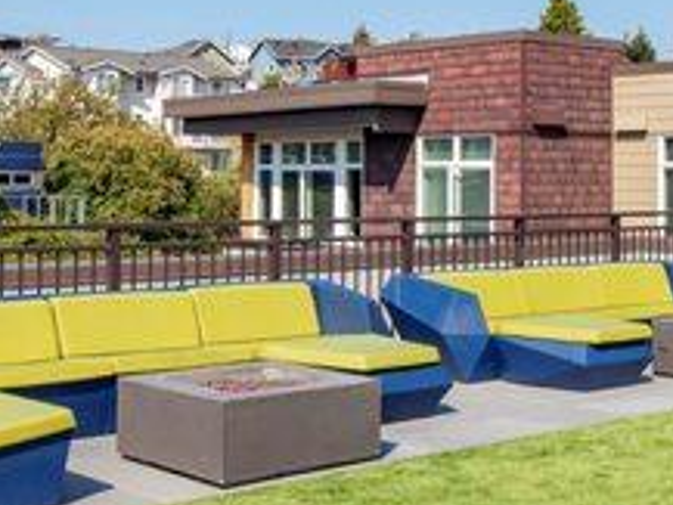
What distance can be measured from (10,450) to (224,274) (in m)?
7.50

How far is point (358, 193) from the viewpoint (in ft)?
93.3

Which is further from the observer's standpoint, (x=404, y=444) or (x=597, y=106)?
(x=597, y=106)

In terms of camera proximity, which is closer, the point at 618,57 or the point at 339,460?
the point at 339,460

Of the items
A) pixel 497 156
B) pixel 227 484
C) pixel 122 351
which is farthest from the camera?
pixel 497 156

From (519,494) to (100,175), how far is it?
27368 mm

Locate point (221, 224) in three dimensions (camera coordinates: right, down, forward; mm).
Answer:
(-1019, -257, 11841)

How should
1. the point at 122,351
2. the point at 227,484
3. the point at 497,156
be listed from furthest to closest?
the point at 497,156 > the point at 122,351 > the point at 227,484

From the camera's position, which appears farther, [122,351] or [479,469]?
[122,351]

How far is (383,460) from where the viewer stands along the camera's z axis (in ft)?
25.7

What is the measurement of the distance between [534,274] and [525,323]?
0.89m

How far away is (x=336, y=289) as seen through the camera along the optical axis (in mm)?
10301

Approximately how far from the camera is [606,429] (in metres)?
8.59

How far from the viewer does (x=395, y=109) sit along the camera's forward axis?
26773 mm

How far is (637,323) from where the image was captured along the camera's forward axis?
1054 centimetres

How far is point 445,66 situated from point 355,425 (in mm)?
19178

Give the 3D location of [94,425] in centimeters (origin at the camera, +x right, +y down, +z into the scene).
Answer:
(-157, 115, 871)

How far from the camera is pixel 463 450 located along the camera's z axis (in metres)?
8.01

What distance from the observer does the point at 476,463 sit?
7.62 metres

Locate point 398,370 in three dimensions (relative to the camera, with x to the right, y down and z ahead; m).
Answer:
(0.44, 0.82, 8.80)

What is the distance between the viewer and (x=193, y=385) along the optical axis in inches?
306

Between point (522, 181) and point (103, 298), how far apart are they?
53.5 feet

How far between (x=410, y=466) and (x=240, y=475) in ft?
3.39
